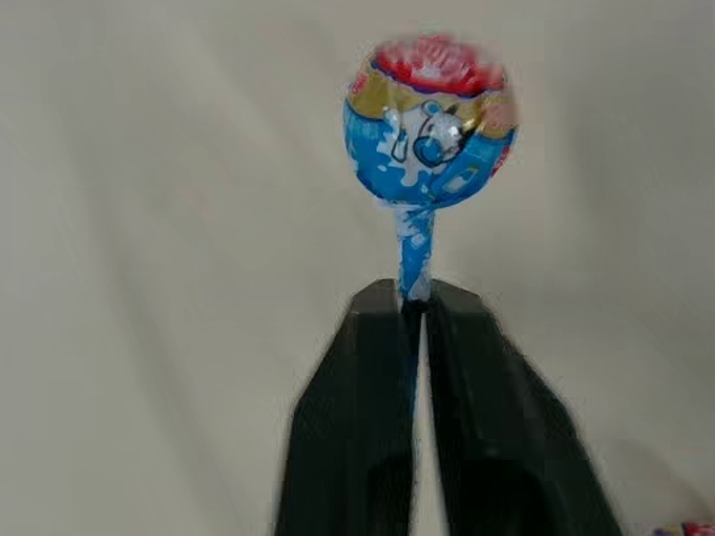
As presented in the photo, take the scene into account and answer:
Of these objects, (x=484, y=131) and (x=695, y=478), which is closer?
(x=484, y=131)

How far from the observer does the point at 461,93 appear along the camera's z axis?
80 mm

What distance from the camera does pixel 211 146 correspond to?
167 mm

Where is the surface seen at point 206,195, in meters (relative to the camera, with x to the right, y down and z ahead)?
(-0.049, -0.023, 0.169)

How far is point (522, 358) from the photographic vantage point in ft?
0.248

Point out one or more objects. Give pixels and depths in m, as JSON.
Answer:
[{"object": "blue lollipop", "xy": [429, 123], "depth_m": 0.080}]

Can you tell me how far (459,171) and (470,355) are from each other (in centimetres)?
2.9

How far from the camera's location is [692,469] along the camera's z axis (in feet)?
0.394

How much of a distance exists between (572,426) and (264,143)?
0.405 ft

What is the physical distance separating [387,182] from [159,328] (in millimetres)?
122

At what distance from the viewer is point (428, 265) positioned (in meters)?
0.092

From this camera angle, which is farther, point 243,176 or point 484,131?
point 243,176

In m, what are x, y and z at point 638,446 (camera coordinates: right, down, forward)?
(0.067, 0.043, 0.121)

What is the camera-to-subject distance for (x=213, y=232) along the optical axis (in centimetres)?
16.8

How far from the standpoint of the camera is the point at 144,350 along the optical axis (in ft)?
0.587

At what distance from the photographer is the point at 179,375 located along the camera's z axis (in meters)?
0.171
